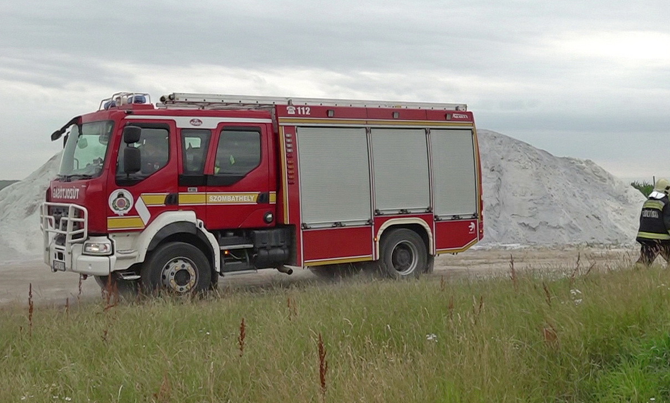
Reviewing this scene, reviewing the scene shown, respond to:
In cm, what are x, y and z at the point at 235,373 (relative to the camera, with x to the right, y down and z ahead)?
(-73, 127, 588)

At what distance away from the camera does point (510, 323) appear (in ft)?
22.8

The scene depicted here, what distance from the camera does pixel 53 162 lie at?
29.2 m

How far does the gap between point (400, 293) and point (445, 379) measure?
11.1ft

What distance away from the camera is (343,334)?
692cm

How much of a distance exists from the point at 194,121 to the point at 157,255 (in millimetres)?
2007

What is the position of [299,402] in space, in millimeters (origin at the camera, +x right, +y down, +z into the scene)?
(-222, 1254, 4993)

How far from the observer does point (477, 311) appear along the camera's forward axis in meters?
7.38

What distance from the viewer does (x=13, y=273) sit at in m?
16.6

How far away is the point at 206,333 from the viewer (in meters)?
7.40

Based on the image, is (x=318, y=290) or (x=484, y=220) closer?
(x=318, y=290)

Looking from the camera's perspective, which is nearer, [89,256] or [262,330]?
[262,330]

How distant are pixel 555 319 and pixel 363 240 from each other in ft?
21.5

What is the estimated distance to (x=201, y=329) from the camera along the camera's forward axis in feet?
25.6

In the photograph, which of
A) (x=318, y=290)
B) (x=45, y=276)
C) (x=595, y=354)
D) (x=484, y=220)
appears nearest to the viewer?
(x=595, y=354)

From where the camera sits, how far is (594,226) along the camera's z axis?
81.8 ft

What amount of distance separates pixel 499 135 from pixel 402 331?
22.9 metres

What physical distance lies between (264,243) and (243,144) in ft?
5.02

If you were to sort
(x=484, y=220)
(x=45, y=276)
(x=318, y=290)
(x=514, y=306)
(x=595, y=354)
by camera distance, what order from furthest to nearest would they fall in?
(x=484, y=220) → (x=45, y=276) → (x=318, y=290) → (x=514, y=306) → (x=595, y=354)

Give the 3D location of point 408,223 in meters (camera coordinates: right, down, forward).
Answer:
(1.26, 0.38, 13.80)

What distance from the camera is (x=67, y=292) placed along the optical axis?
43.9 ft

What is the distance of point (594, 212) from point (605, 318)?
20015 millimetres
